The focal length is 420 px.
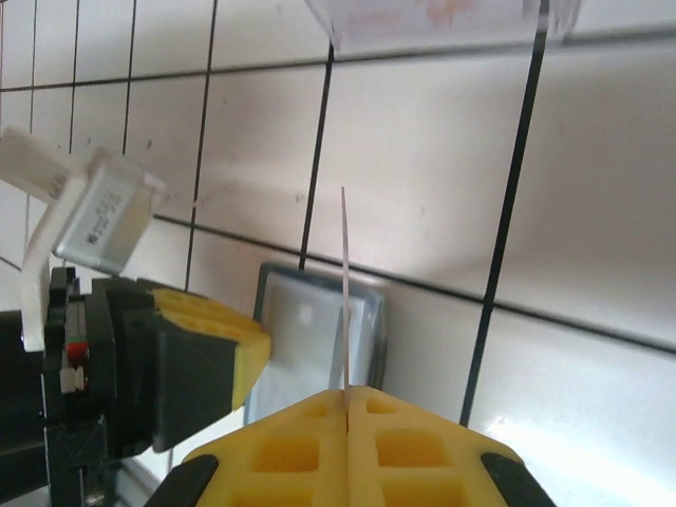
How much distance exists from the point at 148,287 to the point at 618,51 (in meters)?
0.219

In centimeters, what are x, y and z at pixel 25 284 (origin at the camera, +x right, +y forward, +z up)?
(-11.1, 14.7, -0.9)

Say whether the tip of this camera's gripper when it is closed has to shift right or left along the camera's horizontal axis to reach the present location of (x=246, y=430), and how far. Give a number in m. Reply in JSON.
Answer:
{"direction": "left", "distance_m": 0.018}

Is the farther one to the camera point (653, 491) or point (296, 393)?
point (296, 393)

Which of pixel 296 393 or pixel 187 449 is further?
pixel 187 449

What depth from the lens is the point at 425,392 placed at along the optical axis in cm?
18.6

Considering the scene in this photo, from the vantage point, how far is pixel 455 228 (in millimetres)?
176

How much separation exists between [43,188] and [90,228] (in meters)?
0.027

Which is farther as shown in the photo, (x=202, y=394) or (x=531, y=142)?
(x=202, y=394)

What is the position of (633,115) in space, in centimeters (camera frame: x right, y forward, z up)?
(9.9, 13.9, 4.8)

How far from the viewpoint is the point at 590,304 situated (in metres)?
0.147

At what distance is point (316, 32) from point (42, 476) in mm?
236

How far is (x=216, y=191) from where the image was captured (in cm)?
26.6

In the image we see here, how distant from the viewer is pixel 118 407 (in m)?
0.169

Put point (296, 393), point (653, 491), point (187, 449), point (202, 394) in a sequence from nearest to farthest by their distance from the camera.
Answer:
point (653, 491), point (202, 394), point (296, 393), point (187, 449)

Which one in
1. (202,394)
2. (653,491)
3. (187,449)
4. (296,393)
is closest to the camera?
(653,491)

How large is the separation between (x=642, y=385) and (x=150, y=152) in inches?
12.63

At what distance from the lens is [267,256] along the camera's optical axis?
0.791ft

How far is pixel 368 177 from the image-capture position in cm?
20.0

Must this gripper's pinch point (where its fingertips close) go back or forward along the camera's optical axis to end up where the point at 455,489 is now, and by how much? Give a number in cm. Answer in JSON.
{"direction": "back", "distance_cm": 3.6}

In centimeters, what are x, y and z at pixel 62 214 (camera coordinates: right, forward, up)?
(-9.5, 14.2, 1.5)

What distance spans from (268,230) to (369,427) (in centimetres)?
18.0

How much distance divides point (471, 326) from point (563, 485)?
2.59 inches

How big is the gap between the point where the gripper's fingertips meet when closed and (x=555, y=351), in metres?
0.100

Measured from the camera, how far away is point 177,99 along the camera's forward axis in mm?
288

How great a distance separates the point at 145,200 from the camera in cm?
15.5

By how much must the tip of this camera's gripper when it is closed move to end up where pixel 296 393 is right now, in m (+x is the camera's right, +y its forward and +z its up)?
(-0.024, 0.125, -0.036)
